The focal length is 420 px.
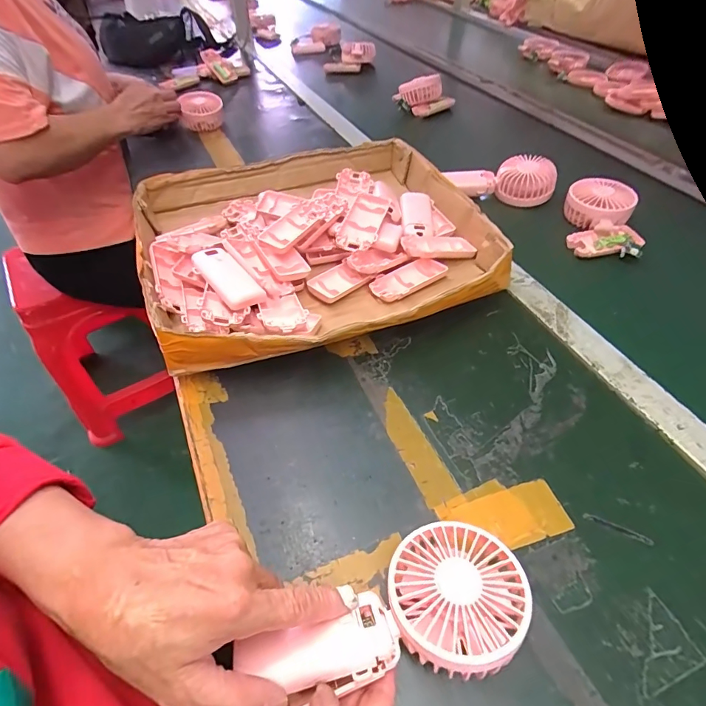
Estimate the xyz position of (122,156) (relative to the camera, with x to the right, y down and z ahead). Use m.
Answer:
(-0.418, -0.358, 0.765)

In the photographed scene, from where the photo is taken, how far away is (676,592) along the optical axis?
30.6 cm

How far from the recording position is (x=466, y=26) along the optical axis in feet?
4.359

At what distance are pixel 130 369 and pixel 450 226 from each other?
1134 mm

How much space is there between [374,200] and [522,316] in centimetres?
23.0

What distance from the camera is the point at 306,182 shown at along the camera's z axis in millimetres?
659

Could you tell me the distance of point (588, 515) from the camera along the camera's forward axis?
1.128ft

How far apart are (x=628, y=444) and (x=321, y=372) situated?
0.973ft

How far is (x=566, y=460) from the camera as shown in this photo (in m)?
0.376

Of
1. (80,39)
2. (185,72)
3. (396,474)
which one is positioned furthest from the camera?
(185,72)

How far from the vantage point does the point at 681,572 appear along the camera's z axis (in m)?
0.315

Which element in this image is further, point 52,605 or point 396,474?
point 396,474

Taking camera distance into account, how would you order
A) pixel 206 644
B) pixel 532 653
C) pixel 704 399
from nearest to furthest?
pixel 206 644 < pixel 532 653 < pixel 704 399

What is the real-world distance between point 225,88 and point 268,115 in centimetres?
20.2

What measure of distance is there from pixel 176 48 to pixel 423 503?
1.211m

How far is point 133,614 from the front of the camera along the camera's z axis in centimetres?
21.3

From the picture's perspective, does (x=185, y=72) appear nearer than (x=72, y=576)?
No

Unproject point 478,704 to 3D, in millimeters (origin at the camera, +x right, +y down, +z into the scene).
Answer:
(80, 224, 268)

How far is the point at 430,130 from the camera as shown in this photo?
2.925ft

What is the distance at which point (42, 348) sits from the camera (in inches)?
38.64

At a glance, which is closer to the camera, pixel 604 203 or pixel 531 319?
pixel 531 319

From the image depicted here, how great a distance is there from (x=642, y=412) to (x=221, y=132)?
826mm

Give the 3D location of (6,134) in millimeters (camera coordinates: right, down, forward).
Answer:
(-440, -277, 534)
